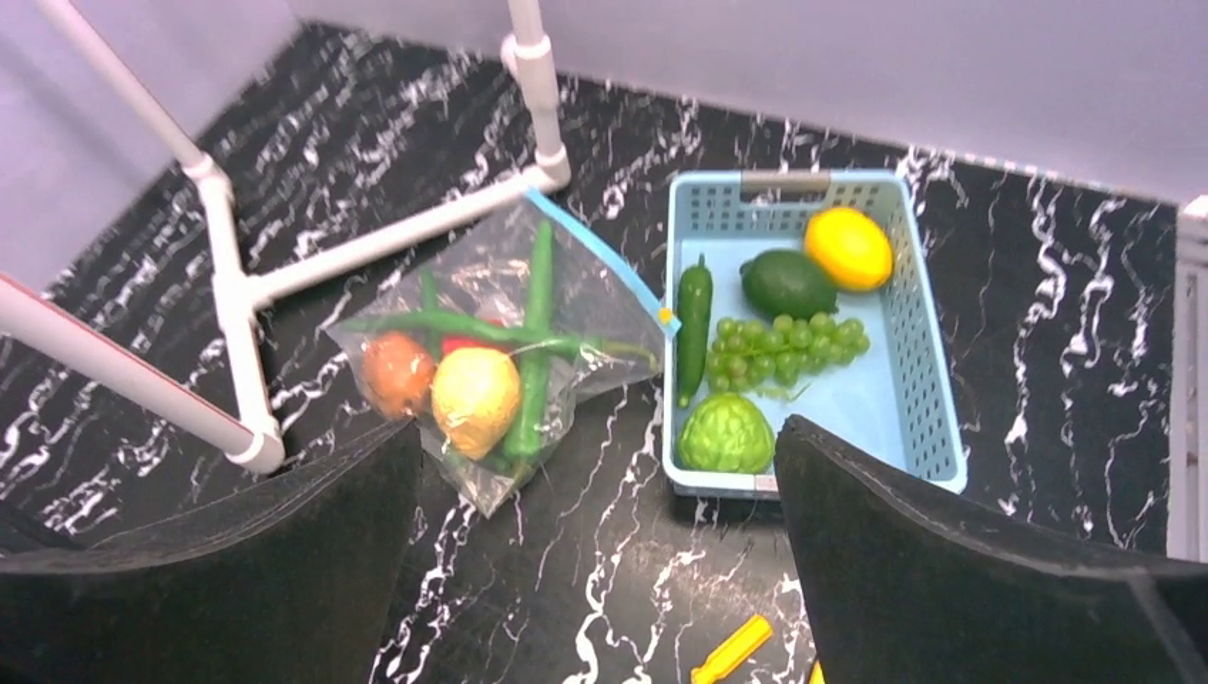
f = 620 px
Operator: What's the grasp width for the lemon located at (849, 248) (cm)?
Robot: 5.9 centimeters, roughly.
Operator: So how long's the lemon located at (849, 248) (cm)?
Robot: About 8.7 centimeters.
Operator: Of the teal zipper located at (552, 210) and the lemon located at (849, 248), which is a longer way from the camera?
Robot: The teal zipper is further away.
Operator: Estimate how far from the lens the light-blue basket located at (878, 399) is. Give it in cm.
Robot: Somewhere near 53.7 centimeters.
